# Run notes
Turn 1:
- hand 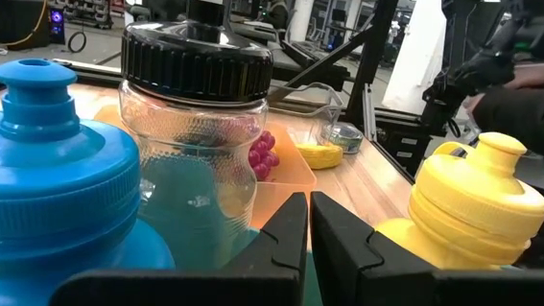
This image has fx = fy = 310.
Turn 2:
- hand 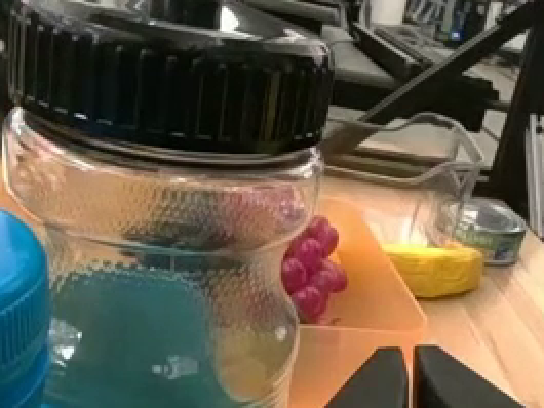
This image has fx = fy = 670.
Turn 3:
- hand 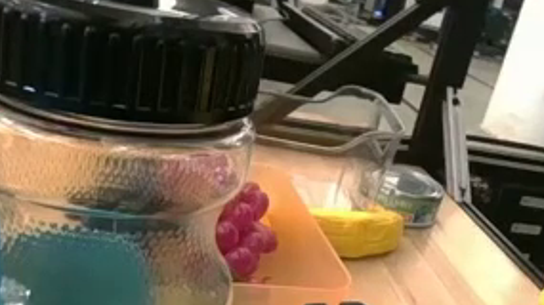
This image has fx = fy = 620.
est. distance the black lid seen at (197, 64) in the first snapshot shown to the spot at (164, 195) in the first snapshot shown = 63 mm
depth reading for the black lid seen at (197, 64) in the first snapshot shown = 119 mm
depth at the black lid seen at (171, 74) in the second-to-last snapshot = 124 mm
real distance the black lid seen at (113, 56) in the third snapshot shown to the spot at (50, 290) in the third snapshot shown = 57 mm
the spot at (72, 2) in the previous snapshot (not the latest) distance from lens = 131 mm
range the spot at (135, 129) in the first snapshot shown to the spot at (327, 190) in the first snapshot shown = 365 mm
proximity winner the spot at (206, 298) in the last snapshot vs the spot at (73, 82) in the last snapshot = the spot at (73, 82) in the last snapshot
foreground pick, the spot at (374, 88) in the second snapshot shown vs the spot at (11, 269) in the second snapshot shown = the spot at (11, 269) in the second snapshot shown
